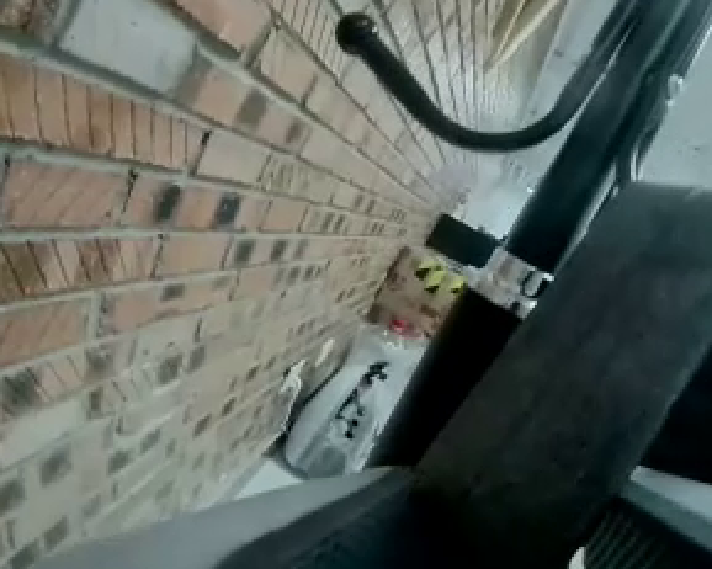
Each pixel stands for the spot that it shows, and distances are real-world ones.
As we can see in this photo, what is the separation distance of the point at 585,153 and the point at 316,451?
1.268 metres

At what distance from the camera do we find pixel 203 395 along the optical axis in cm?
67.7

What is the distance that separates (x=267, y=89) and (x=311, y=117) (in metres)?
0.114

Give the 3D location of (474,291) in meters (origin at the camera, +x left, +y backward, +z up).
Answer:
(-0.053, -0.165, -0.003)

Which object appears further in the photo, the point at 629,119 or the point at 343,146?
the point at 343,146

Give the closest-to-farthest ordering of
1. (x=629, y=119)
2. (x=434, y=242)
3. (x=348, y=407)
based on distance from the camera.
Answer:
(x=629, y=119) → (x=348, y=407) → (x=434, y=242)

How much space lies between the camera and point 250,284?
646 mm

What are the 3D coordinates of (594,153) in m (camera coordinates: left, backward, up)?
(-0.103, -0.139, 0.062)

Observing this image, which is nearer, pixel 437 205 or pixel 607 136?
pixel 607 136

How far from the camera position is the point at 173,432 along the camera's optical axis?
2.063 feet

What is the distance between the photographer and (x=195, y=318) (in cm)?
54.6

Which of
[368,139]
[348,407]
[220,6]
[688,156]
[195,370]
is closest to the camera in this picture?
[220,6]

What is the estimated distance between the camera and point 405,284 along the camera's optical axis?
165.5 centimetres

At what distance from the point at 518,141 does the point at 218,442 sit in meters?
0.880

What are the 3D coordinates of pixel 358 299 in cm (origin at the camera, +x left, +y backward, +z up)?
(-0.7, -141.4, -5.4)

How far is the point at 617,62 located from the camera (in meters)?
0.131

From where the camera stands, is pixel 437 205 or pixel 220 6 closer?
pixel 220 6

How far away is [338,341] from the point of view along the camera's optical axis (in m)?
1.468

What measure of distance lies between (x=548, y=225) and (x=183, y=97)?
1.085 feet

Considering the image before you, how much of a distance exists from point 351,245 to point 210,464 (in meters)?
0.625

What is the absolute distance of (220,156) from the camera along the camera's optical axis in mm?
419

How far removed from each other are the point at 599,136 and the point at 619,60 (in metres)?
0.043

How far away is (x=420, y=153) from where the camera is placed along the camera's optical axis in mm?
1073
